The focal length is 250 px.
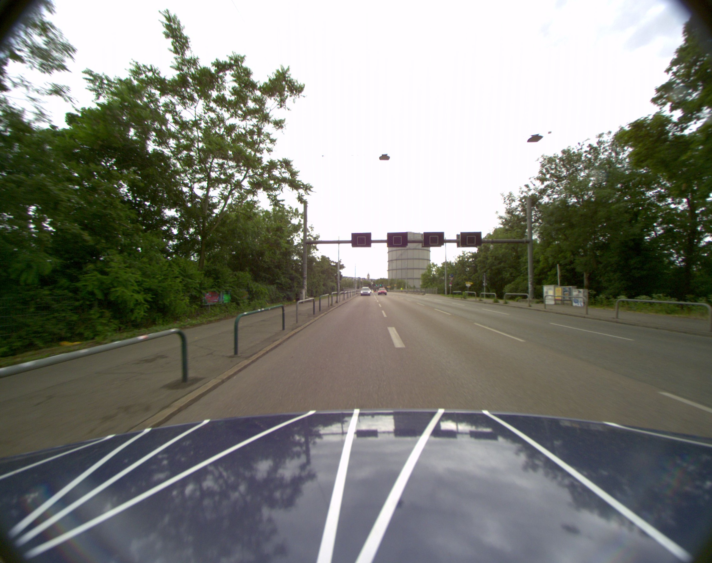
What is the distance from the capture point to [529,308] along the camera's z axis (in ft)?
55.3

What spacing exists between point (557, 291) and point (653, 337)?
36.7ft

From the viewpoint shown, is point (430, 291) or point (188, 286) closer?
point (188, 286)

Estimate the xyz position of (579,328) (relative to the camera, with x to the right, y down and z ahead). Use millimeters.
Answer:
(8620, 1724, 9697)

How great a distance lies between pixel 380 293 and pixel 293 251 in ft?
101

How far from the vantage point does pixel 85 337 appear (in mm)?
6717

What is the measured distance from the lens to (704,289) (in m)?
22.2

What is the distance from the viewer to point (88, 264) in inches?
303

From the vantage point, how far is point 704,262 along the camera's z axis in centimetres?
2458

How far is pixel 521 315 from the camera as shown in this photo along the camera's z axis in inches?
554

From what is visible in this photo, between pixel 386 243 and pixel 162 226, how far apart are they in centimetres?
1584

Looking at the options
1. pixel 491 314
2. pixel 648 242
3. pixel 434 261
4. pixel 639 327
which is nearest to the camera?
pixel 639 327

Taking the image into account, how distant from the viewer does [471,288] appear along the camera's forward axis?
4621 cm

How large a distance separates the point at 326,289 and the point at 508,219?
24559mm

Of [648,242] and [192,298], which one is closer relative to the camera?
[192,298]

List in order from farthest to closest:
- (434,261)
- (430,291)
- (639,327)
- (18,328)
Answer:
(434,261) → (430,291) → (639,327) → (18,328)

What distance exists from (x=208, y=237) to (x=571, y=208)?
23.4 metres

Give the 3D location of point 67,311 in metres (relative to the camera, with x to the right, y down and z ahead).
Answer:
(-7.66, 0.72, 6.61)

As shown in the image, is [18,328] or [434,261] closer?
[18,328]

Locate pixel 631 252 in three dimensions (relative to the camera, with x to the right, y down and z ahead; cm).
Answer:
(2586, -301, 2362)

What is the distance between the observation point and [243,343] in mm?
7131

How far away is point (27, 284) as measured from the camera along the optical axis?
572 centimetres

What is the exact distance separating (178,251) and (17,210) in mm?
9344
